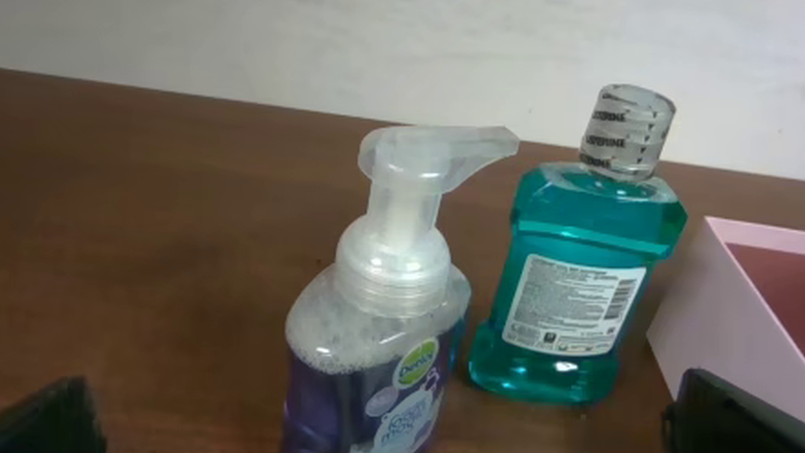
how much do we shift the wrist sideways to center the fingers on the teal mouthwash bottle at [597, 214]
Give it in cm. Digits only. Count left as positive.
-9.0
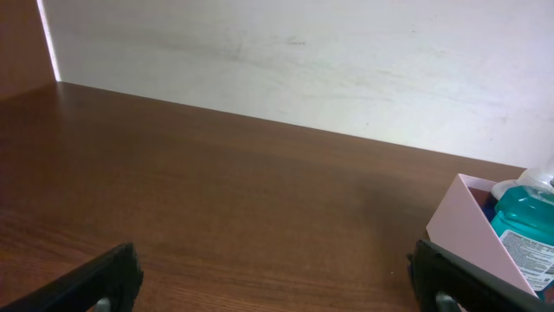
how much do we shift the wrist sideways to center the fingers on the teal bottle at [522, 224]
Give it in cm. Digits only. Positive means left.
-22.0
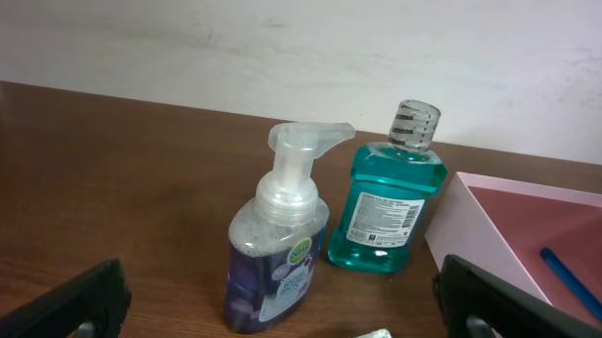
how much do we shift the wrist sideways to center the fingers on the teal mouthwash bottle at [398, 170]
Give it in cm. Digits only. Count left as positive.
-9.0
